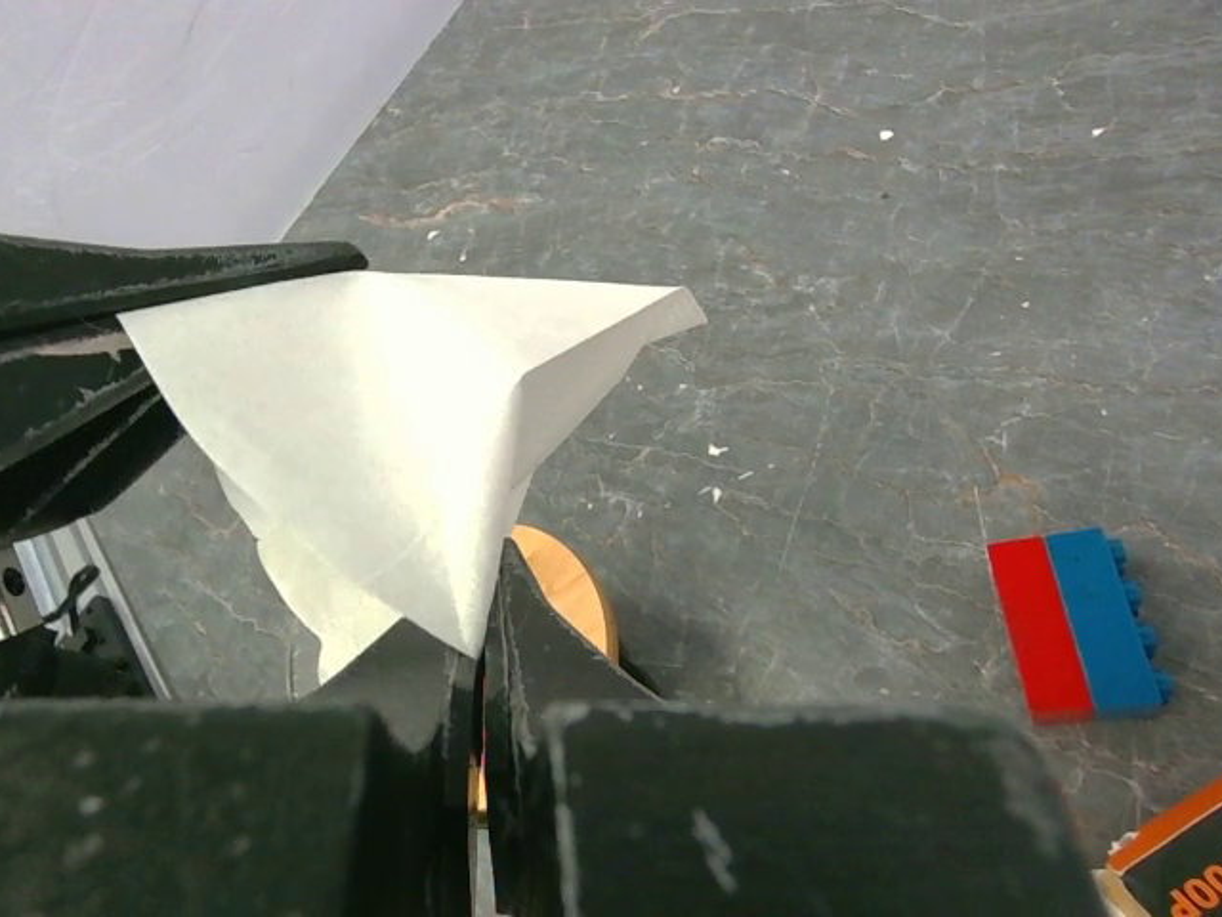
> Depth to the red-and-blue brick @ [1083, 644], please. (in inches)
11.4 inches
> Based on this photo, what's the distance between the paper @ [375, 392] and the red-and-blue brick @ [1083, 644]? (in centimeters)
28.8 centimeters
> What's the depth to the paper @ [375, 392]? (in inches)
5.0 inches
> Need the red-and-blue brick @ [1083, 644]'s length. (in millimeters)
65 millimeters
